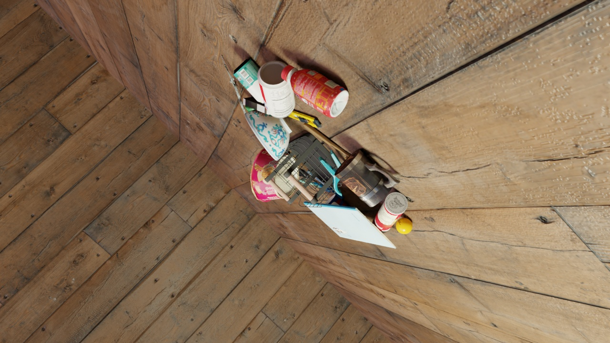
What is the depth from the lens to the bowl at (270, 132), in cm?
110.7
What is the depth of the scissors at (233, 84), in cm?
117.1
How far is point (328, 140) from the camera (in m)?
1.043
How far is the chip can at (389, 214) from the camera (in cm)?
108.7
